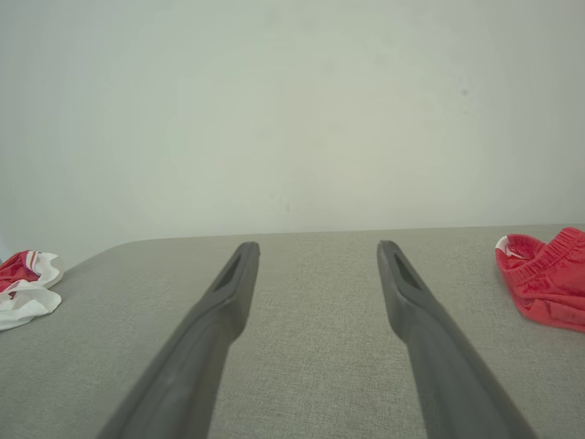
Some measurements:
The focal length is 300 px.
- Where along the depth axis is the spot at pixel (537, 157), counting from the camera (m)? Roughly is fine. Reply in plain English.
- Looking through the camera, the spot at pixel (537, 157) is about 0.48 metres away.
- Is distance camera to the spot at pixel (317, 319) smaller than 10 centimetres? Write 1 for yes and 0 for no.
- 0
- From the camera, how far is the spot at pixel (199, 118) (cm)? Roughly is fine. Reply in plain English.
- The spot at pixel (199, 118) appears at a camera distance of 69 centimetres.
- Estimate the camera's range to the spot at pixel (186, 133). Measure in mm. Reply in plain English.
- The camera sees the spot at pixel (186, 133) at a depth of 713 millimetres.
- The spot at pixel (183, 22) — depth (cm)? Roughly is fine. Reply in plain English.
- Seen from the camera, the spot at pixel (183, 22) lies at a depth of 64 centimetres.
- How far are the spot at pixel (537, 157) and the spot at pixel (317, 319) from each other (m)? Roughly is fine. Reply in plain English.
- The distance of the spot at pixel (537, 157) from the spot at pixel (317, 319) is about 0.48 metres.
